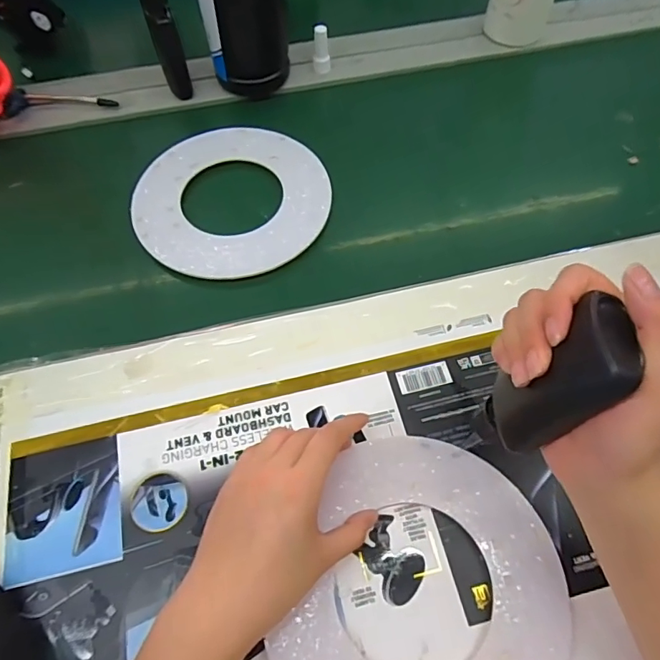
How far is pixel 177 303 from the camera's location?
0.557 meters

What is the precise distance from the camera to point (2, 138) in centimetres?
54.5

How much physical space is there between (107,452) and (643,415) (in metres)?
0.350

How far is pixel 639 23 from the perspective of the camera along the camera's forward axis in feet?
2.105

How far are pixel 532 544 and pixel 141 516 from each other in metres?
0.273

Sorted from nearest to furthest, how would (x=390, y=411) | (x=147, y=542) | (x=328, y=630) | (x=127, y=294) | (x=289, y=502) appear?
1. (x=289, y=502)
2. (x=328, y=630)
3. (x=147, y=542)
4. (x=390, y=411)
5. (x=127, y=294)

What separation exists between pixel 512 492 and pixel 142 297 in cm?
41.1

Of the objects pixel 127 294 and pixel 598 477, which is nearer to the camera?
pixel 598 477

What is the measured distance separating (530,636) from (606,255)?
318mm

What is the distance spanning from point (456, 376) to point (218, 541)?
0.219 meters

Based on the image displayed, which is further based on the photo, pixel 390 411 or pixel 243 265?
pixel 243 265

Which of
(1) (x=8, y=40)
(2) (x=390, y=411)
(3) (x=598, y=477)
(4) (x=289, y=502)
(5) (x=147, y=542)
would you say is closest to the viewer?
(3) (x=598, y=477)

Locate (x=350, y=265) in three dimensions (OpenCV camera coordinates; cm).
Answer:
(2.1, -6.5, 49.9)

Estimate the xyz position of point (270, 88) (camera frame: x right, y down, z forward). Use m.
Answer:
(-0.069, -0.280, 0.574)

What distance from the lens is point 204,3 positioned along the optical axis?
49.4cm

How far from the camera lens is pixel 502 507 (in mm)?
346

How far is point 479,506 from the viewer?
34.6cm

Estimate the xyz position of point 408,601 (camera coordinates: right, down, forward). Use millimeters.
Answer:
(52, 180, 329)

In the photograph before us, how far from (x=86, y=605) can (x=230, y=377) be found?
18.2 centimetres

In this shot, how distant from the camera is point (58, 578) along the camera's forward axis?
13.29 inches

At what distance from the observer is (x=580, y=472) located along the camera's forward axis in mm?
261

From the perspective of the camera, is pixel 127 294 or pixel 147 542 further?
pixel 127 294

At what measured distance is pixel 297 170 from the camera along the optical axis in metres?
0.511
